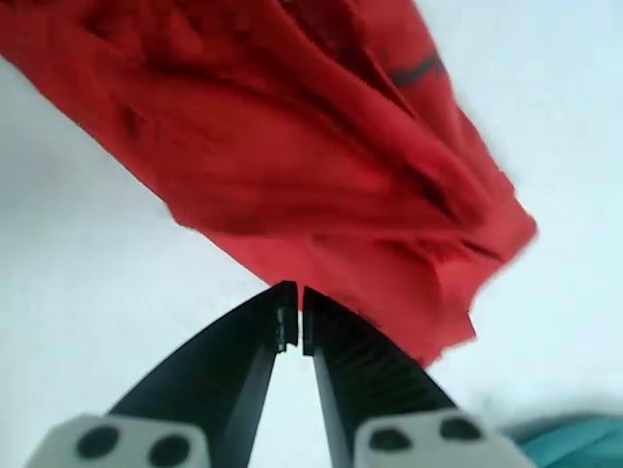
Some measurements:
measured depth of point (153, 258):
17 cm
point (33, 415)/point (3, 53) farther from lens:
point (33, 415)
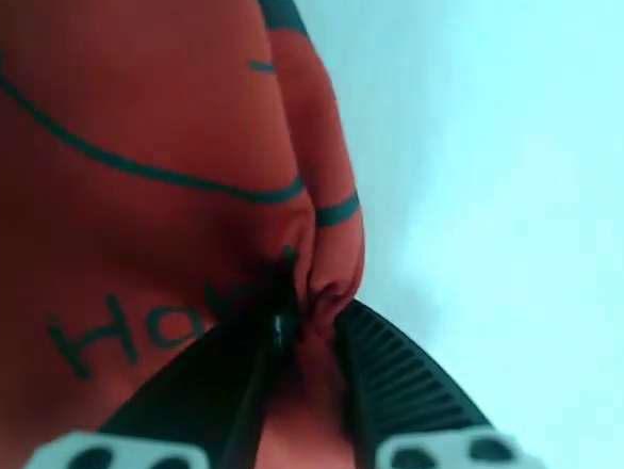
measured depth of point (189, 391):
9 cm
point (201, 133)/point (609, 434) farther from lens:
point (609, 434)
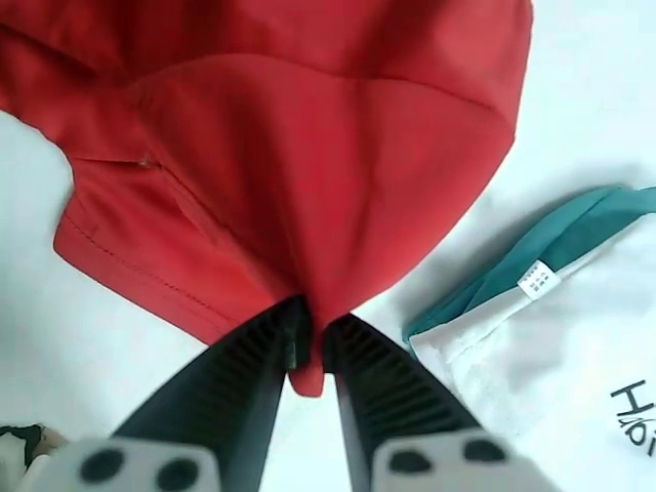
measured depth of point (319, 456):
25 cm
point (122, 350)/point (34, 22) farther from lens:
point (122, 350)
